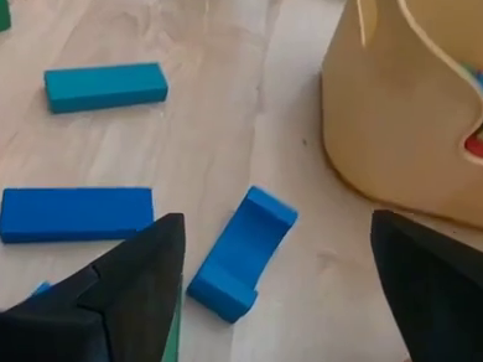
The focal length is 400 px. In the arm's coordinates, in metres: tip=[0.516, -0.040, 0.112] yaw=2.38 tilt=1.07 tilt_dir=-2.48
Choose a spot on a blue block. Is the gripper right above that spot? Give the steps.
Blue block: pixel (223, 284)
Spot straight below the gripper: (198, 339)
Error right in the picture ≈ 0.005 m
Error up in the picture ≈ 0.016 m
Picture right, in the arm's axes = (cos(yaw), sin(yaw)) = (cos(2.38), sin(2.38)) = (-0.724, 0.690)
Picture up, in the arm's axes = (-sin(yaw), cos(yaw)) = (-0.690, -0.724)
Move = error right × picture right + error up × picture up = 0.005 × (-0.724, 0.690) + 0.016 × (-0.690, -0.724) = (-0.015, -0.008) m
Goal = tip + move = (0.516, -0.040) + (-0.015, -0.008) = (0.501, -0.048) m
Distance to move = √((-0.015)² + (-0.008)²) = 0.017 m
Lined up (within 0.02 m)? 0.017 < 0.02, so yes
